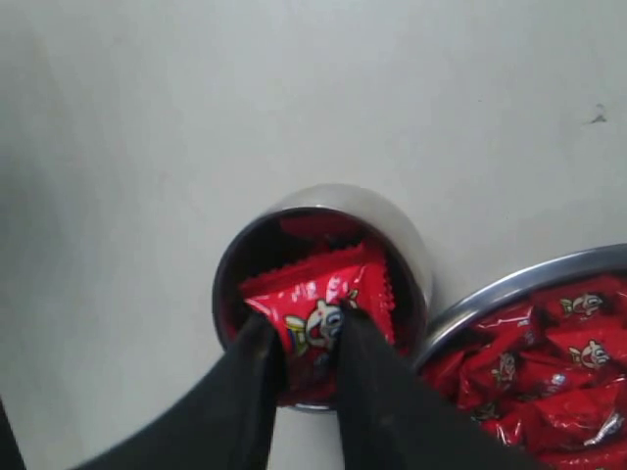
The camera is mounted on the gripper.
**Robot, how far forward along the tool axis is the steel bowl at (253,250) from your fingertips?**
4.8 cm

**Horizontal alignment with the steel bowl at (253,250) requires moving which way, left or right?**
left

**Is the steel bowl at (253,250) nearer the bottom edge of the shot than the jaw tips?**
no

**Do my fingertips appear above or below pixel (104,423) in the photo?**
above

